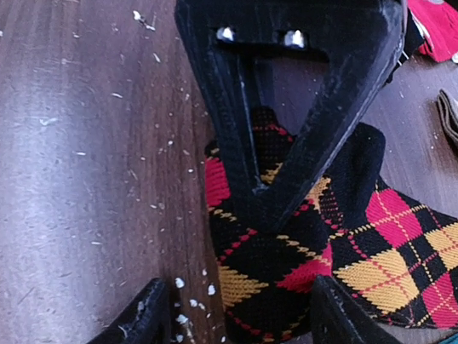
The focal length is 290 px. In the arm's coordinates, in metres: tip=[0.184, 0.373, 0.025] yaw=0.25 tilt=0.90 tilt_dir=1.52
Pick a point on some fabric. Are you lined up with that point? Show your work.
Fabric: at (401, 256)
Spot straight below the gripper: (241, 293)
Gap right in the image ≈ 0.091 m
Gap up in the image ≈ 0.007 m
Image right, in the arm's axes = (cos(yaw), sin(yaw)) = (cos(0.25), sin(0.25)) = (0.969, 0.247)
Image up, in the arm's axes = (-sin(yaw), cos(yaw)) = (-0.247, 0.969)
Move = gap right × image right + gap up × image up = 0.091 × (0.969, 0.247) + 0.007 × (-0.247, 0.969) = (0.086, 0.029) m
New position = tip + move = (0.184, 0.373) + (0.086, 0.029) = (0.270, 0.402) m
Distance to move = √(0.086² + 0.029²) = 0.091 m
Lined up (within 0.02 m)? 0.091 ≥ 0.02, so no
